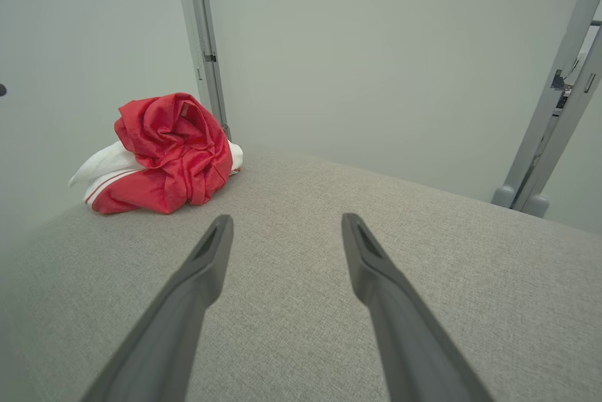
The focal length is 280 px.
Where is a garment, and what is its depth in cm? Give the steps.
Pixel: (165, 153)
Edges: (105, 214), (207, 111)
Span in pixels = sqrt((207 - 105)^2 + (214 - 111)^2) = 145 px
Physical span ≈ 21.1 cm
Depth = focal length * physical span / span in pixels = 280 * 21.1 / 145 = 40.7 cm
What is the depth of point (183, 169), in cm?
37.7
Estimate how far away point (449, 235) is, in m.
0.313
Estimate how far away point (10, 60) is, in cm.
56.3
